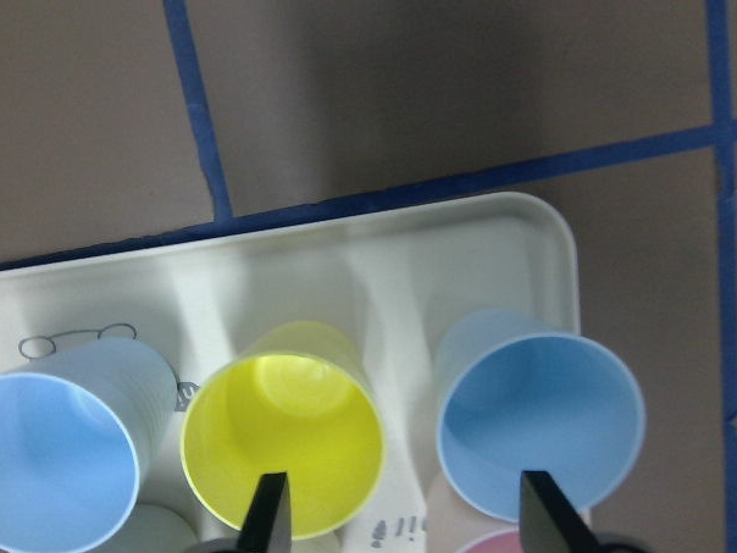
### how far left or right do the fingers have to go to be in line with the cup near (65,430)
Left: 0.150 meters

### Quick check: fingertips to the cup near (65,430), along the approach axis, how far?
0.100 meters

